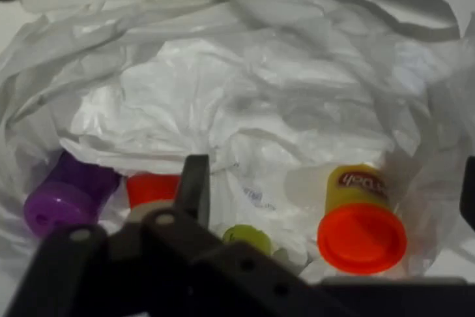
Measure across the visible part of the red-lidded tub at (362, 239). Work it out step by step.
True size ≈ 4.4 cm
Edge pixels: (320, 219), (401, 219)
Size in the image = 401 - 320 = 81 px
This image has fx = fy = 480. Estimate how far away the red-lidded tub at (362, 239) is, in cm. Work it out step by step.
Depth = focal length · true size / size in the image = 480 · 4.4 / 81 = 26.1 cm
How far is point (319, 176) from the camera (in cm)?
31.6
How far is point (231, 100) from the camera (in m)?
0.293
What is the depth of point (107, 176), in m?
0.325
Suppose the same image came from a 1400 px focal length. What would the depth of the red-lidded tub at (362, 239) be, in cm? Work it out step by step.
Depth = focal length · true size / size in the image = 1400 · 4.4 / 81 = 76.0 cm
